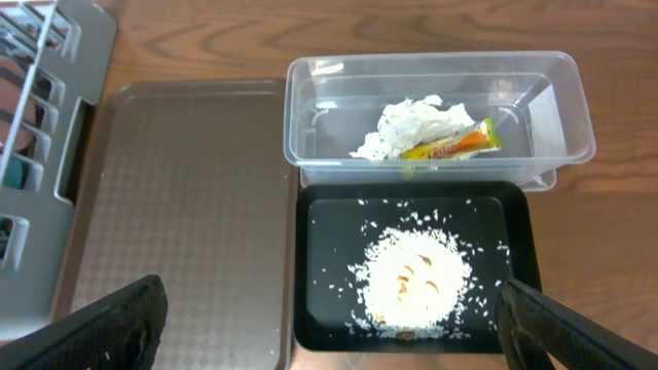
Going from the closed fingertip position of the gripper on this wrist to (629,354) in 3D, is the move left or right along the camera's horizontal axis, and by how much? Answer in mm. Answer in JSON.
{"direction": "right", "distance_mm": 53}

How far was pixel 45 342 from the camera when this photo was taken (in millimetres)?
59

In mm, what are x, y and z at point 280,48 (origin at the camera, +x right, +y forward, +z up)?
(-71, 511, 207)

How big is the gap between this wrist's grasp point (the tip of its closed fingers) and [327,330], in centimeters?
32.7

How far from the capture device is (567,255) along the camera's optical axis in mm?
398

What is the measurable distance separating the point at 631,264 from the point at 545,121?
19.6 centimetres

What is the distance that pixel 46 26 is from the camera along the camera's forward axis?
42.9 centimetres

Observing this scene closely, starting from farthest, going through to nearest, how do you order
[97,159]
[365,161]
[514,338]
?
[97,159] > [365,161] > [514,338]

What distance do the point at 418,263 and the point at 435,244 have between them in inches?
1.26

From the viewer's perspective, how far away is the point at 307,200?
43.1 cm

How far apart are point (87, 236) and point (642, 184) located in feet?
2.372

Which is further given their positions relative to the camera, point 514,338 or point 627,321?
point 627,321

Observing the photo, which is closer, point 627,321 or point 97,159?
point 627,321

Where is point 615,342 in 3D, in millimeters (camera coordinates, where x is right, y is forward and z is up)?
(53, 61, -29)

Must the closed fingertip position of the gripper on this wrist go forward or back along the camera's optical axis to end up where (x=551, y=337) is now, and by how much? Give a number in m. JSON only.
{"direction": "back", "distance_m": 0.022}

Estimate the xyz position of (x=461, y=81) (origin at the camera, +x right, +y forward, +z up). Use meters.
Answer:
(0.168, 0.413, 0.127)

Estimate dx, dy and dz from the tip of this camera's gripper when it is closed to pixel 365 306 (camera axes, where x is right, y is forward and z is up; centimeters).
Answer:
(4.7, 30.0, -11.1)

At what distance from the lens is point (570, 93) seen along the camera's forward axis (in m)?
0.360

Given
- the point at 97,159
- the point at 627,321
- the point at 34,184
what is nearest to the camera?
the point at 627,321

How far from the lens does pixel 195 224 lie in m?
0.440

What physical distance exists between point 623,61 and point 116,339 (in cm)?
64.4

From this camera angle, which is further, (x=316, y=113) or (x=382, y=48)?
(x=382, y=48)

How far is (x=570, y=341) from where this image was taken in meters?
0.067

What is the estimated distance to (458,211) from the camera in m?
0.420

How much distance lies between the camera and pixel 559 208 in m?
0.415

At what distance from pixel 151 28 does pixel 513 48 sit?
566 millimetres

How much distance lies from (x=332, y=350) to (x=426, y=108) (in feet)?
1.046
